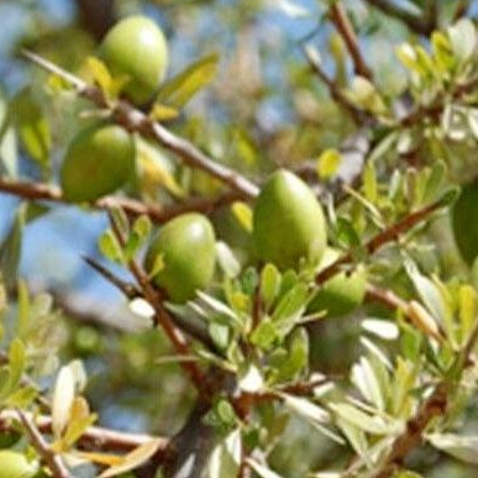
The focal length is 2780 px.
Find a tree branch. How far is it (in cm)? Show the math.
Location: (153, 130)
Endpoints: (25, 51), (257, 194)
Size in pixels = sqrt((257 - 25)**2 + (194 - 51)**2) = 273 px
Real size ~ 8.0 cm
Distance from the camera = focal length * real size / size in pixels = 2780 * 8.0 / 273 = 81.5 cm
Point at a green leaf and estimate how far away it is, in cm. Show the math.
Location: (14, 246)
Endpoints: (8, 285), (24, 203)
Size in pixels = sqrt((24 - 8)**2 + (285 - 203)**2) = 84 px
Real size ~ 2.6 cm
Distance from the camera = focal length * real size / size in pixels = 2780 * 2.6 / 84 = 86.0 cm
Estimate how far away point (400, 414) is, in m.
0.67
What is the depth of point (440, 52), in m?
0.80
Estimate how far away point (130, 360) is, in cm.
111.6
